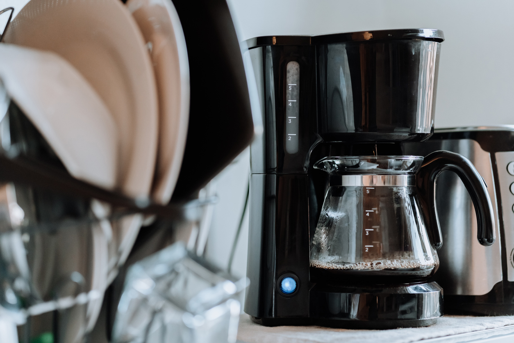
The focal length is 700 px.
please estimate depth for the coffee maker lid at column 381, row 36 64.9 centimetres
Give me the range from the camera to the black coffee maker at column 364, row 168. 67.7 centimetres
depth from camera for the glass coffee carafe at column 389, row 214 67.4 centimetres
